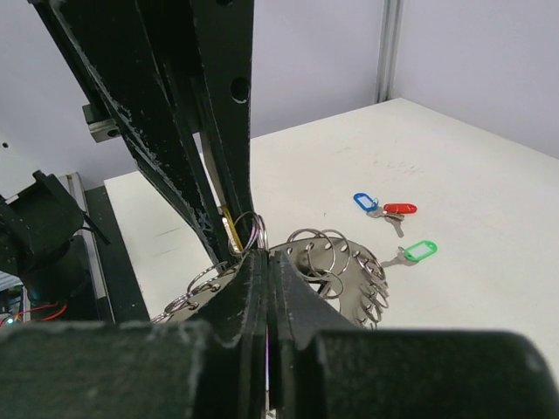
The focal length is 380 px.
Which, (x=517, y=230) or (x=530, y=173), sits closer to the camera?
(x=517, y=230)

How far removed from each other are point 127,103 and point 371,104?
90.6 centimetres

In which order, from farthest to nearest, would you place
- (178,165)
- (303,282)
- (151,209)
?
1. (151,209)
2. (178,165)
3. (303,282)

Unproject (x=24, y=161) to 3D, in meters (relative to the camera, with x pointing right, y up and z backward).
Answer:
(-0.258, 0.048, -0.373)

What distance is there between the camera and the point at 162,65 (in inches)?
4.91

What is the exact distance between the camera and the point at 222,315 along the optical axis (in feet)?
0.269

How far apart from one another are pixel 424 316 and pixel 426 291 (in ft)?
0.120

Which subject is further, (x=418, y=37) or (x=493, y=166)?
(x=418, y=37)

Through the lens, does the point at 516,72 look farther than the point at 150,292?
Yes

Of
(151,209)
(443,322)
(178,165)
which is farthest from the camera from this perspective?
(151,209)

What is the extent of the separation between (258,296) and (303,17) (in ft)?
2.552

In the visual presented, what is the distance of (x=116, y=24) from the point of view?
10.9 centimetres

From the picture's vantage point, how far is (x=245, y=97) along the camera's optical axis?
143 mm

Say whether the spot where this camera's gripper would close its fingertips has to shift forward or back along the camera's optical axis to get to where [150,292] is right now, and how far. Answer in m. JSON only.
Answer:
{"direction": "forward", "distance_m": 0.296}

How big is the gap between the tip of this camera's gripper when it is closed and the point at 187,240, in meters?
0.394

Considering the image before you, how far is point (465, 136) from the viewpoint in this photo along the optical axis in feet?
2.434

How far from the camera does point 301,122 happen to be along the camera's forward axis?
881 millimetres

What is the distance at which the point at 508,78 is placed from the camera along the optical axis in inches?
27.05

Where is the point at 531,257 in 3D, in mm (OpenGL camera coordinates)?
(309, -60, -464)

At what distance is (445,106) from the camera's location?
82.2 cm

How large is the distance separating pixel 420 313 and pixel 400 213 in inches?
6.98

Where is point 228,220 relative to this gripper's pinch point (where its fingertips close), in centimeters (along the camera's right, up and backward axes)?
(-1.7, 1.4, -0.9)

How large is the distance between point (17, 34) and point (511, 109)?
84.3 centimetres

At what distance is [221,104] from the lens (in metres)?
0.138

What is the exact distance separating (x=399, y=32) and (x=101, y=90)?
0.890 metres

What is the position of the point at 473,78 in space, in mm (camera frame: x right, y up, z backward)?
(382, 258, -745)

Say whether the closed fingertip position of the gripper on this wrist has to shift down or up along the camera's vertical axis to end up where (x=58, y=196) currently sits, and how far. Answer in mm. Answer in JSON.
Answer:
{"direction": "up", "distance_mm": 32}
